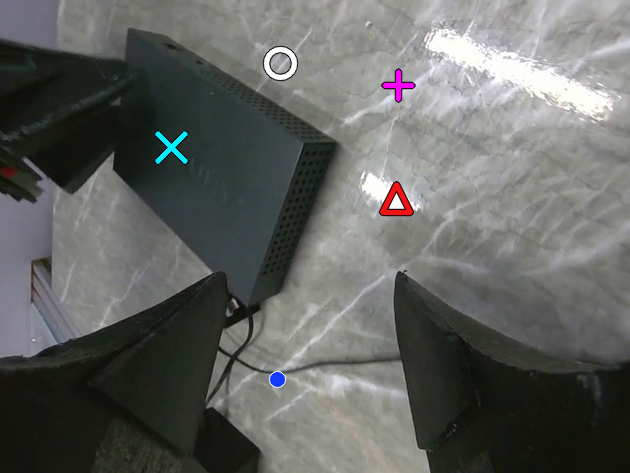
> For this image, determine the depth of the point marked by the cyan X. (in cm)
22.9 centimeters
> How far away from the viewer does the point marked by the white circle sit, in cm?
20.0 centimeters
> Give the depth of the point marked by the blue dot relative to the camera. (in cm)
25.1 centimeters
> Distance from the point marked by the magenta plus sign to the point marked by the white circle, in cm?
7.0 centimeters
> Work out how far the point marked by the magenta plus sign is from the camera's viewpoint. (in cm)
16.3 centimeters
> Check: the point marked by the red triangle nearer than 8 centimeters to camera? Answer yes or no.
no
